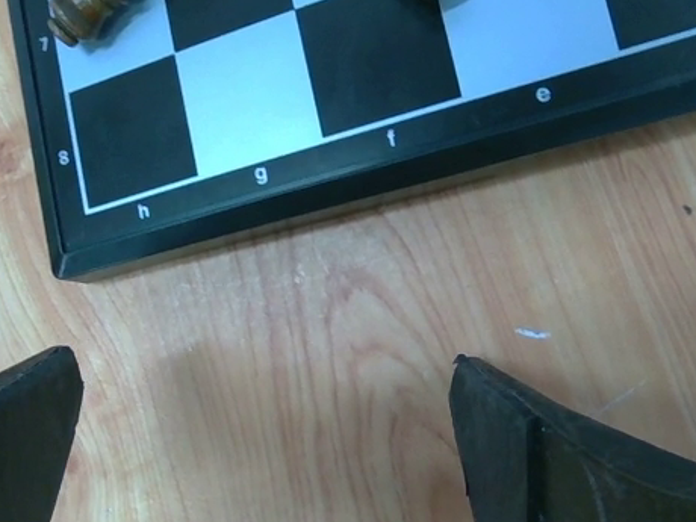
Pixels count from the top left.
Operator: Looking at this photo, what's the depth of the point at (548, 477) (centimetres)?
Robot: 9.4 centimetres.
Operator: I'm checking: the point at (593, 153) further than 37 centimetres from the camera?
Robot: No.
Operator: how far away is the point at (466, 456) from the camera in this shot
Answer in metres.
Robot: 0.135 metres.
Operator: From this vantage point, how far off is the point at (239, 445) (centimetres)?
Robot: 16.6 centimetres.
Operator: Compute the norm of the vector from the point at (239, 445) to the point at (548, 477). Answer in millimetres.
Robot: 93 millimetres.
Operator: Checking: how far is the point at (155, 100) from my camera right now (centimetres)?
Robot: 15.9 centimetres.
